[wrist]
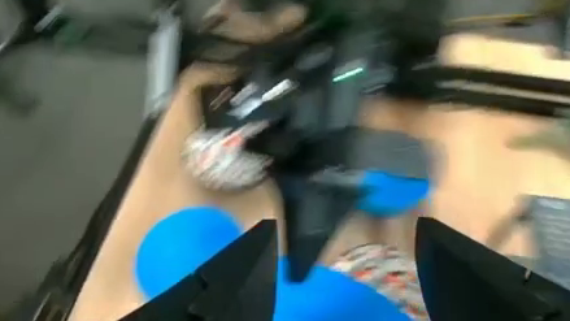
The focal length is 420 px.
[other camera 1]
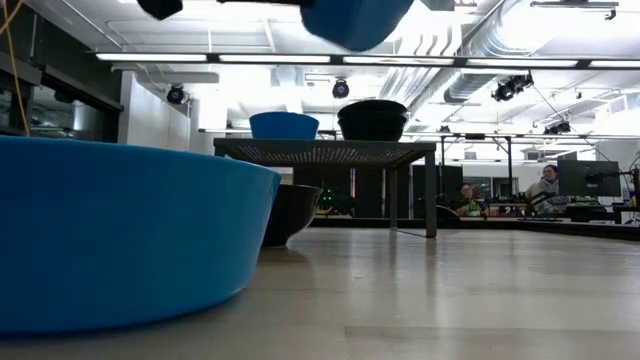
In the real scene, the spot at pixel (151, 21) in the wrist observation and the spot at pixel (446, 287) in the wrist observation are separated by 76.8cm, point to point.
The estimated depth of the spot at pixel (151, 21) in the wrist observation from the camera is 75.2cm.
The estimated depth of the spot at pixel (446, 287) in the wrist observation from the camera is 8.3cm.
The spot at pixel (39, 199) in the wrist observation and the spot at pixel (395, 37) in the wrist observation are 114.2cm apart.
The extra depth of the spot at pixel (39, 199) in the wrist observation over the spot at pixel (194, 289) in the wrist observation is 119.9cm.
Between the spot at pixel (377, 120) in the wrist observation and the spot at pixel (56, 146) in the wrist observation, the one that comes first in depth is the spot at pixel (377, 120) in the wrist observation.
